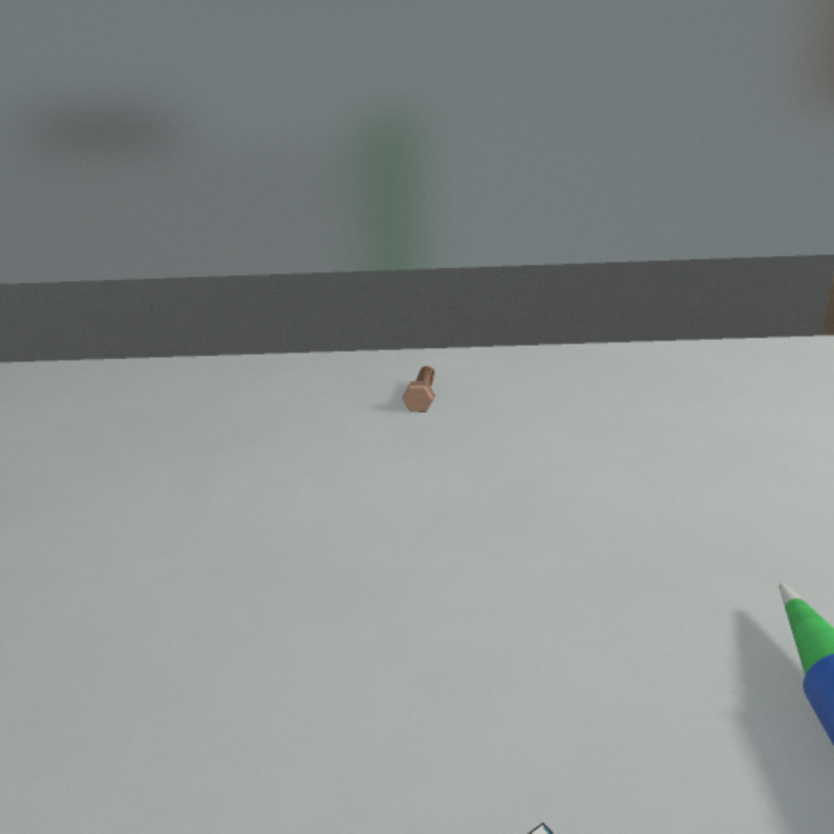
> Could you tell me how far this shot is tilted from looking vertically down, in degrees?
67
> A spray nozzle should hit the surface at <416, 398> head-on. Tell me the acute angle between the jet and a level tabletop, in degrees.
0
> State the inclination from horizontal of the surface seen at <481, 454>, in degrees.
0
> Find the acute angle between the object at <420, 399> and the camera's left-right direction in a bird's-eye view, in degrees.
82
